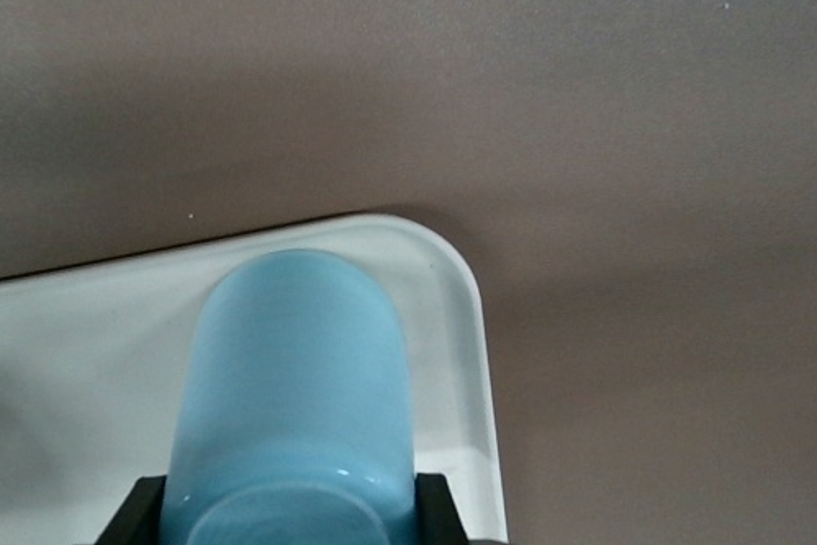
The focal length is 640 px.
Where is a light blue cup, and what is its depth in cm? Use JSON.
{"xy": [288, 534], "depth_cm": 13.1}
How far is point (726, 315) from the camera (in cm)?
21.2
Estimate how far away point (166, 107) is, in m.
0.184
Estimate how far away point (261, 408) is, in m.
0.140
